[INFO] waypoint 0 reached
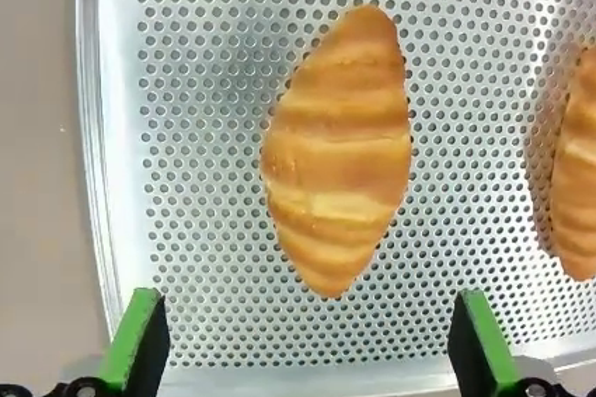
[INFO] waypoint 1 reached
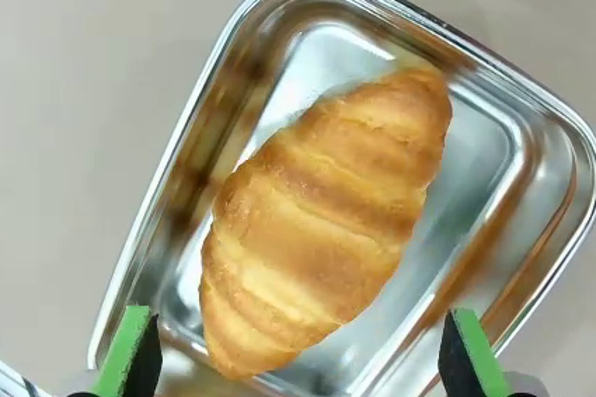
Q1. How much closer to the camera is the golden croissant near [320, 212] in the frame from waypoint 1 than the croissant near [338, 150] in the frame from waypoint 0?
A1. 2.0 inches

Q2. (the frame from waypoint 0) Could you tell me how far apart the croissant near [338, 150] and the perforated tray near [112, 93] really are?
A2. 4.6 inches

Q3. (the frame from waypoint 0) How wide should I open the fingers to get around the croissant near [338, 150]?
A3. 2.8 inches

